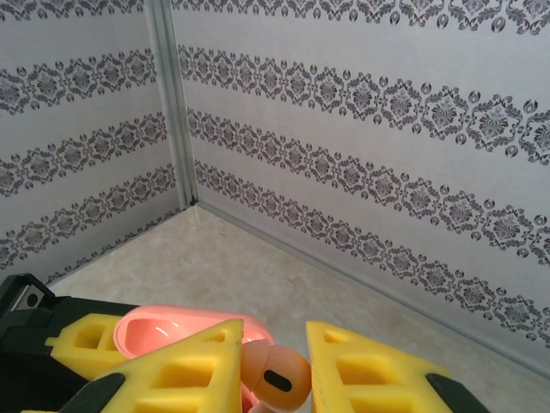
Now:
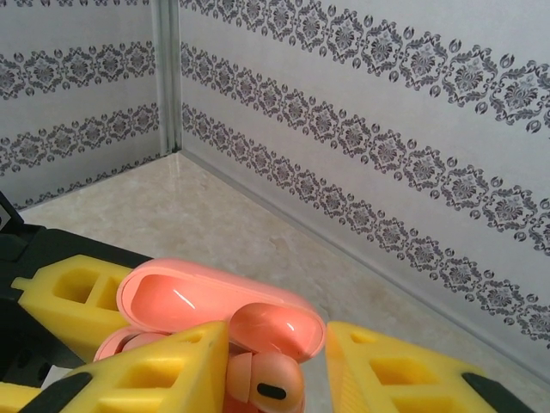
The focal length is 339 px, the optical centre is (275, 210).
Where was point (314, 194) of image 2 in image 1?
[324, 230]
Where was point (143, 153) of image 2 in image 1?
[165, 209]
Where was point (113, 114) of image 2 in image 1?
[133, 179]
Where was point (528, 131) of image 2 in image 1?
[508, 155]
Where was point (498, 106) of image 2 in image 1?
[475, 136]
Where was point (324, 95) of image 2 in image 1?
[319, 142]
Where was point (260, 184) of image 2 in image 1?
[274, 226]
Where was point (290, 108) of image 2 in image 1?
[291, 156]
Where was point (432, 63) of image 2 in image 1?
[409, 104]
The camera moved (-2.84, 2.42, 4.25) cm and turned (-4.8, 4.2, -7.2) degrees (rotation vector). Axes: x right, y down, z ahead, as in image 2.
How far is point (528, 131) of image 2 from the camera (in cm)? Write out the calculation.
In image 1: (508, 155)
Lens distortion: small
With the camera's turn undone = (508, 155) rotated by (4.8, -4.2, 7.2) degrees = (482, 156)
Shift in x = 482 - 528 = -46 px
Pixels from centre = 482 - 275 = 207 px
Depth = (focal length · move right - pixels from centre · move ahead) / shift = (339 · (-2.84) - 207 · 4.25) / (-46) = (-962.76 - 879.75) / (-46) = -1842.51 / (-46) = 40.1 cm
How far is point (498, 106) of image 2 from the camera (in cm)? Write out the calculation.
In image 1: (475, 136)
Lens distortion: small
With the camera's turn undone = (475, 136) rotated by (4.8, -4.2, 7.2) degrees = (455, 133)
Shift in x = 455 - 498 = -43 px
Pixels from centre = 455 - 275 = 180 px
Depth = (focal length · move right - pixels from centre · move ahead) / shift = (339 · (-2.84) - 180 · 4.25) / (-43) = (-962.76 - 765) / (-43) = -1727.76 / (-43) = 40.2 cm
